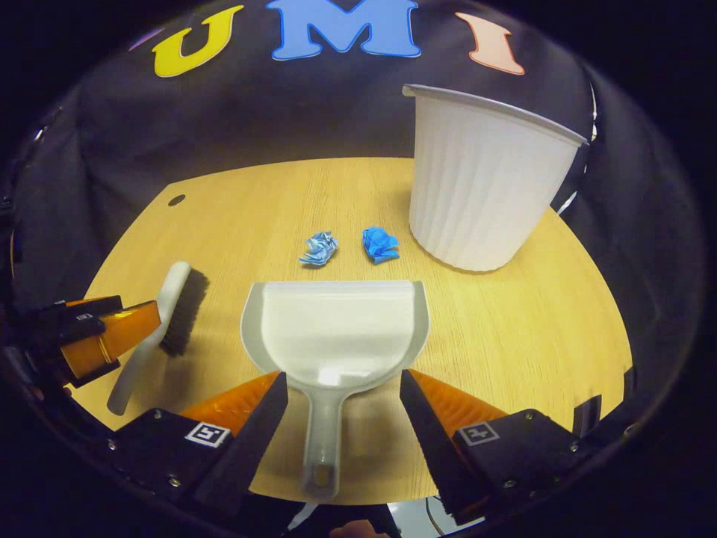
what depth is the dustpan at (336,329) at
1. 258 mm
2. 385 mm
1. 258 mm
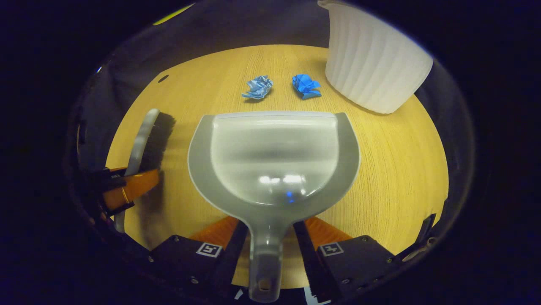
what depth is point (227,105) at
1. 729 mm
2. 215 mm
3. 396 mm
2. 215 mm
